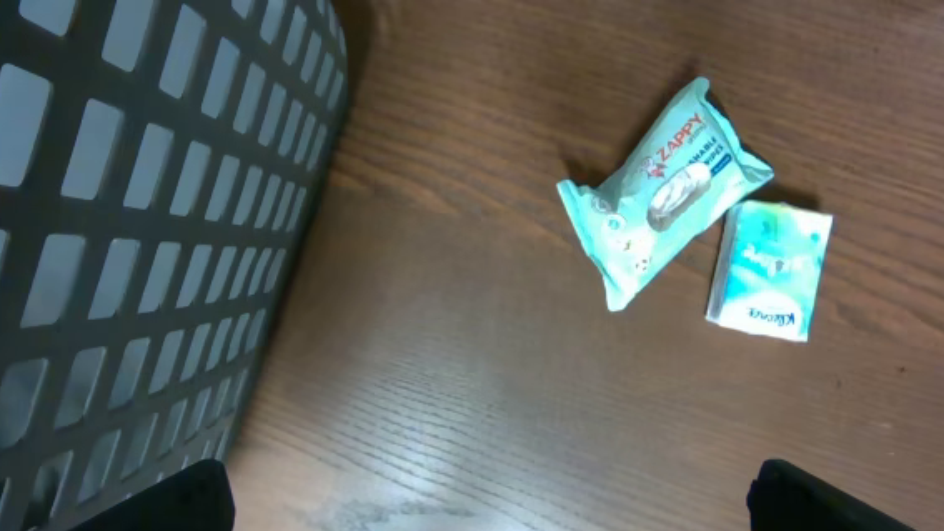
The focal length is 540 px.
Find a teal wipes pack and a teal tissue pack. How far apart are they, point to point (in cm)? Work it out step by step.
Teal wipes pack: at (686, 175), depth ≈ 29.6 cm
Teal tissue pack: at (775, 238), depth ≈ 30.3 cm
Difference across the image ≈ 6.2 cm
Depth difference = 30.3 − 29.6 = 0.7 cm
Distance = √(difference across the image² + depth difference²) = √(6.2² + 0.7²) = 6.2 cm
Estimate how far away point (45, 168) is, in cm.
12.8
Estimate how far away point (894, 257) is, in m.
0.33
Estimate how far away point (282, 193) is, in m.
0.27
